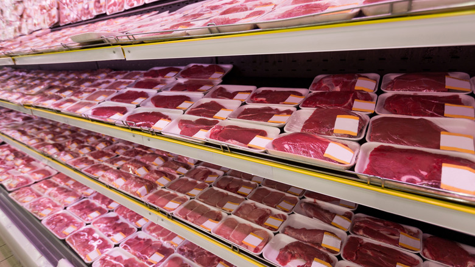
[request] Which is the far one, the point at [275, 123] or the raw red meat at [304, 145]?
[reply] point at [275, 123]
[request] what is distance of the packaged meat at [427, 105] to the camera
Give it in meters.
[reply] 0.640
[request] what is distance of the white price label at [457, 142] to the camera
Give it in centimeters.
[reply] 54.0
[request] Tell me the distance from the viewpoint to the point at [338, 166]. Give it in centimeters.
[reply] 55.5
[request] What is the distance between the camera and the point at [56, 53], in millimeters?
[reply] 940
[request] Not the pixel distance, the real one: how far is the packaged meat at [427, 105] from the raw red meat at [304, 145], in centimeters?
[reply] 29.0
